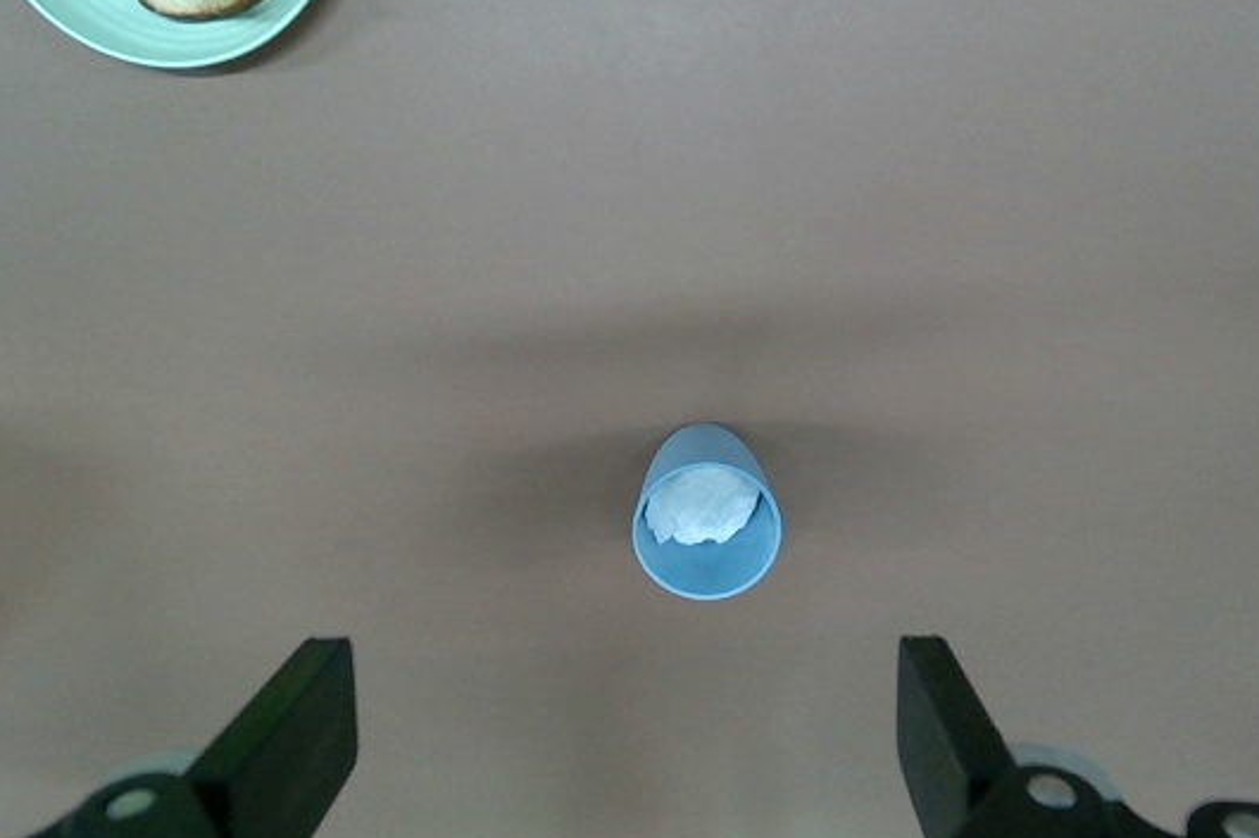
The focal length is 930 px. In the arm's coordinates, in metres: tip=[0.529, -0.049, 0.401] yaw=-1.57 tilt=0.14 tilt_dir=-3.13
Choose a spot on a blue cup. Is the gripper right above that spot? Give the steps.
Blue cup: at (705, 570)
Where the gripper would land: (670, 255)
Gap right in the image ~ 0.019 m
Gap up in the image ~ -0.167 m
Image right, in the arm's axes = (cos(yaw), sin(yaw)) = (cos(-1.57), sin(-1.57)) = (0.001, -1.000)
Image up, in the arm's axes = (-sin(yaw), cos(yaw)) = (1.000, 0.001)
Move = gap right * image right + gap up * image up = 0.019 * (0.001, -1.000) + (-0.167) * (1.000, 0.001) = (-0.167, -0.019) m
Target = tip + move = (0.529, -0.049) + (-0.167, -0.019) = (0.362, -0.068) m
Distance to move = sqrt((-0.167)**2 + (-0.019)**2) = 0.168 m
Lined up (within 0.02 m)? 0.168 >= 0.02, so no
